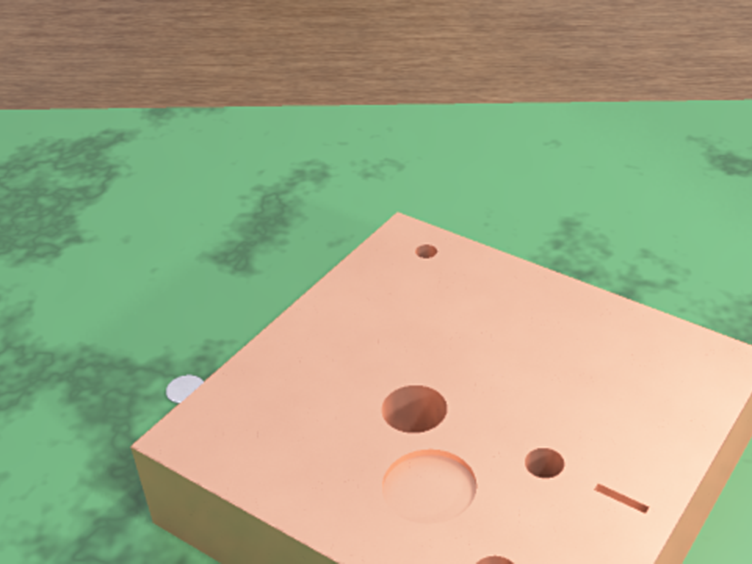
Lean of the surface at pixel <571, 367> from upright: 90°
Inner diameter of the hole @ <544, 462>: 1.6 cm
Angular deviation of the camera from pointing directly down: 50°
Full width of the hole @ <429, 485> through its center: 3.8 cm
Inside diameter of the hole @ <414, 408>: 2.8 cm
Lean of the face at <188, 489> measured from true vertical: 1°
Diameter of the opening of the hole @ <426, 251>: 1.1 cm
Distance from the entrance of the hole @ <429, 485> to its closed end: 0.3 cm
